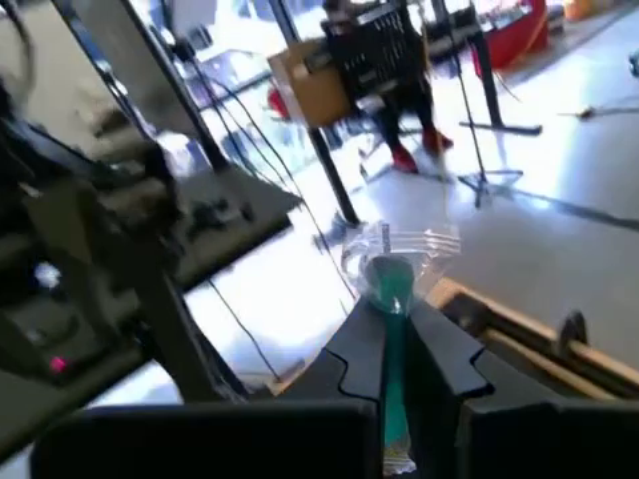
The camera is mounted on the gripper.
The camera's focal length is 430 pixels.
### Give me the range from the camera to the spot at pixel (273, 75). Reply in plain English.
Looks like 2.21 m.

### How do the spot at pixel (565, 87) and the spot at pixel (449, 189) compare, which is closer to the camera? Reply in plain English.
The spot at pixel (449, 189) is nearer.

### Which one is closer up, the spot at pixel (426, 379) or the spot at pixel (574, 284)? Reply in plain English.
It looks like the spot at pixel (426, 379) is nearer.

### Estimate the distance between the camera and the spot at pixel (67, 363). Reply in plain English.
Maybe 0.87 m.

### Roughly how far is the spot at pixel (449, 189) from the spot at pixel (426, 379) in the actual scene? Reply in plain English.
It comes to 2.80 m.

